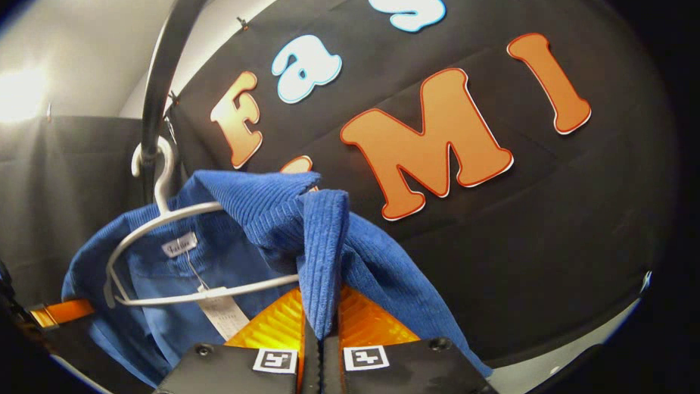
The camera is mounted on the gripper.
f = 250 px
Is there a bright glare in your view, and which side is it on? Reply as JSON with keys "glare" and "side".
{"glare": true, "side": "left"}

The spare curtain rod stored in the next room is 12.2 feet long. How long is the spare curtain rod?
The spare curtain rod is 12.2 feet long.

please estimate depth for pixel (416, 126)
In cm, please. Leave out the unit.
56.4

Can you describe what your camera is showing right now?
My gripper is holding part of a blue ribbed garment on a white hanger, in front of a dark backdrop with large decorative letters.

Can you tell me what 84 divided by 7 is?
12

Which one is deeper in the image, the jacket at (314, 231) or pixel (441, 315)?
pixel (441, 315)

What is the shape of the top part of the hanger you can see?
A curved hook

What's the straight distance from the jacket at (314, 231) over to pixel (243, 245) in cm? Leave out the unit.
10.8

